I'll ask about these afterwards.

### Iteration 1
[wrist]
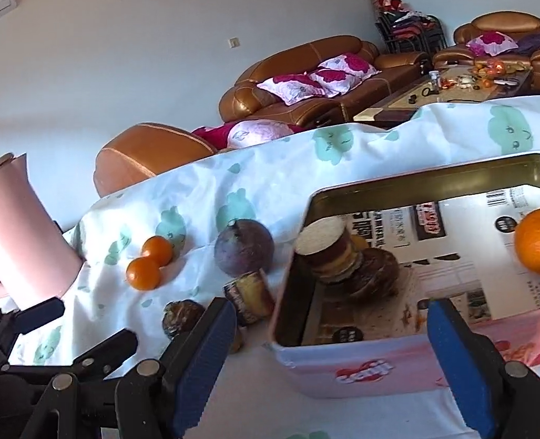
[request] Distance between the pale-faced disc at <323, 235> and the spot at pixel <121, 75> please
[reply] 8.1 feet
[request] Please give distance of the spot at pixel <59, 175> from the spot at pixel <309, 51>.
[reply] 8.0 feet
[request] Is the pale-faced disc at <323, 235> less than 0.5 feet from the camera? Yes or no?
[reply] No
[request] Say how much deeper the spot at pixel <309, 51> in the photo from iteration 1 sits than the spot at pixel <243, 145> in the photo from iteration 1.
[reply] 4.7 feet

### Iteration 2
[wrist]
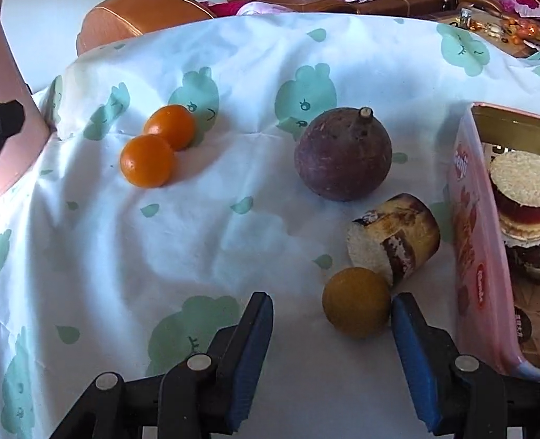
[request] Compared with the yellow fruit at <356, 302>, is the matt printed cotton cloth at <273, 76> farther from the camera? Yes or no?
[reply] Yes
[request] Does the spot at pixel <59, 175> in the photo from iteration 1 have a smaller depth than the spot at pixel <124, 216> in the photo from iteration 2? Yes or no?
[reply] No
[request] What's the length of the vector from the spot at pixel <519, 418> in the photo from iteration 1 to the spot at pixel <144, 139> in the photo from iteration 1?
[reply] 4.7 feet
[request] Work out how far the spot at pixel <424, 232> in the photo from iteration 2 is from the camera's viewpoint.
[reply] 0.4 feet
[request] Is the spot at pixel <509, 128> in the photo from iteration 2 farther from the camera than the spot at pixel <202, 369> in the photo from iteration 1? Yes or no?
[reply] Yes
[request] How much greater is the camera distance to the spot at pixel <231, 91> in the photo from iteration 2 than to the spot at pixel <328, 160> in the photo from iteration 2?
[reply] 0.3 feet
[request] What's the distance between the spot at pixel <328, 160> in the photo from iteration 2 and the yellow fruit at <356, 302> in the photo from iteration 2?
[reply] 0.2 feet
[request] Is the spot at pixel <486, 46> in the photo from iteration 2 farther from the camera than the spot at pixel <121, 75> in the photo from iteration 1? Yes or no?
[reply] No
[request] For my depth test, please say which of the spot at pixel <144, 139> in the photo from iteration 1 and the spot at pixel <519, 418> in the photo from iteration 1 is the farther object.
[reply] The spot at pixel <144, 139> in the photo from iteration 1
